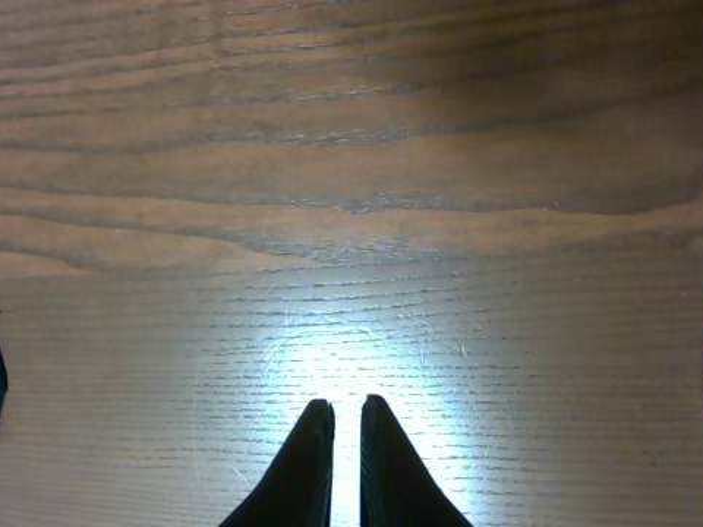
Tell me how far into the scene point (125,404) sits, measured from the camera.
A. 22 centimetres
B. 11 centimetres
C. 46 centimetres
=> A
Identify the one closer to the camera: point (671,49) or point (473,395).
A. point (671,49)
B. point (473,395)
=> A
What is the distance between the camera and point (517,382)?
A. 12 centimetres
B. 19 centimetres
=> B
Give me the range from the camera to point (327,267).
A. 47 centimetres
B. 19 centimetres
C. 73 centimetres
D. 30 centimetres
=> B
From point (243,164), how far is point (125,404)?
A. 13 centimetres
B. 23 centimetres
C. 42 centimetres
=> A
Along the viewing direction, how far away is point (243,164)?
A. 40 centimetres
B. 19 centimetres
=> B
